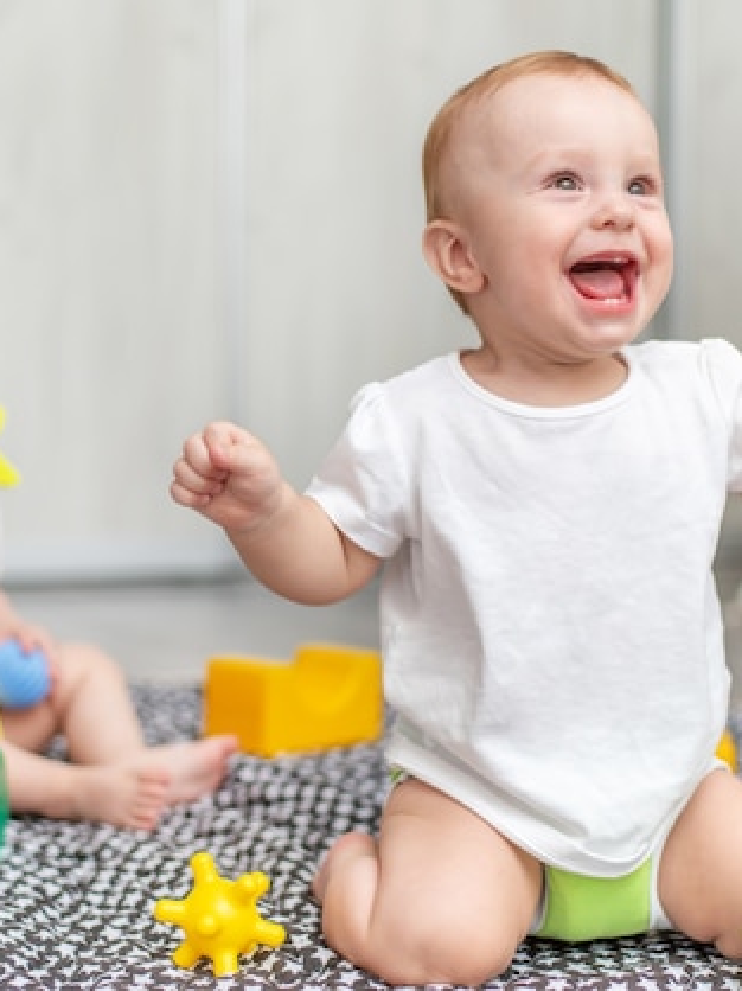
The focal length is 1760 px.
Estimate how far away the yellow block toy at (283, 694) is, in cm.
151.4
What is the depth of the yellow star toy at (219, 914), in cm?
92.3
